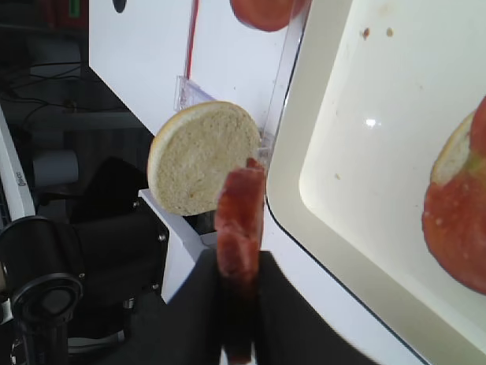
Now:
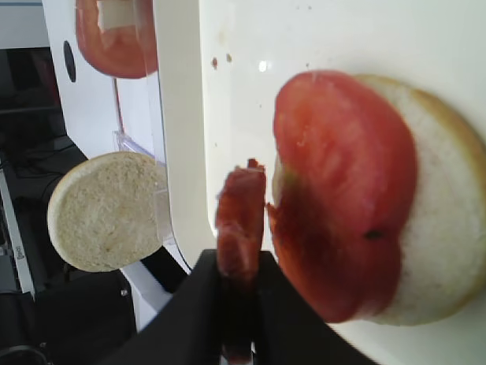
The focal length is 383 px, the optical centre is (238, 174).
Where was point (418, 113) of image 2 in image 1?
out of view
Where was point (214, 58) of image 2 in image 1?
[367, 29]
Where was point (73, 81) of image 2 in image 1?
[119, 11]
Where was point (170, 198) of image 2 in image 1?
[274, 156]
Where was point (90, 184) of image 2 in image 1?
[195, 129]
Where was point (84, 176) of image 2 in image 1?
[193, 120]
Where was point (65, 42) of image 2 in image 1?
out of view
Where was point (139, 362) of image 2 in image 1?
on the gripper
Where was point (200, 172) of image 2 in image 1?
[307, 136]
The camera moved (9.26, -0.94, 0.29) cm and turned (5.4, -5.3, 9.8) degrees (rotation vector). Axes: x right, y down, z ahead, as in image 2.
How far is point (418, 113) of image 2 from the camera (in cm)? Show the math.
In image 1: out of view, so can't triangulate
Depth ≈ 10.7 cm
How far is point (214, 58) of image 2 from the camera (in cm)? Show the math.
In image 1: (367, 29)
Lens distortion: small
Without the rotation = (367, 29) rotated by (-5.4, 5.3, -9.8) degrees = (379, 42)
Parallax in x = 379 - 214 = 165 px
Pixels from centre = 379 - 238 = 141 px
Depth = (focal length × move right - pixels from centre × move ahead) / parallax = (383 × 9.26 - 141 × 0.29) / 165 = (3546.58 - 40.89) / 165 = 3505.69 / 165 = 21.2 cm
